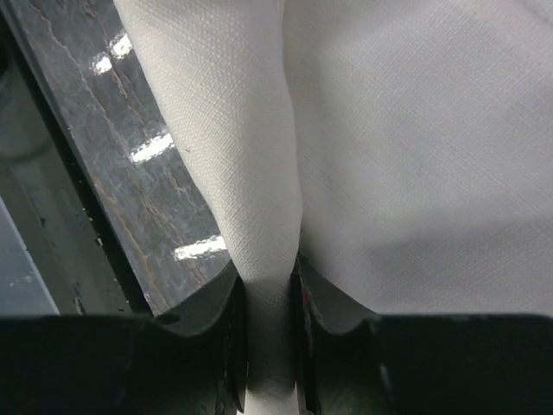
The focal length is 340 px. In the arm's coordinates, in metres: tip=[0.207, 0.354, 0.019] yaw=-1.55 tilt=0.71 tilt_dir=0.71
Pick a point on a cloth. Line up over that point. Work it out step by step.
Cloth: at (403, 111)
Where the gripper would land: (280, 247)
Gap right in the image ~ 0.048 m
Gap up in the image ~ 0.062 m
Image right, in the arm's axes = (cos(yaw), sin(yaw)) = (cos(-1.55), sin(-1.55)) = (0.021, -1.000)
Image up, in the arm's axes = (-sin(yaw), cos(yaw)) = (1.000, 0.021)
Move = gap right * image right + gap up * image up = 0.048 * (0.021, -1.000) + 0.062 * (1.000, 0.021) = (0.063, -0.047) m
New position = tip + move = (0.207, 0.354) + (0.063, -0.047) = (0.270, 0.307) m
Length of the move = sqrt(0.063**2 + (-0.047)**2) = 0.079 m
Lined up to begin with (within 0.02 m)? 0.079 >= 0.02, so no
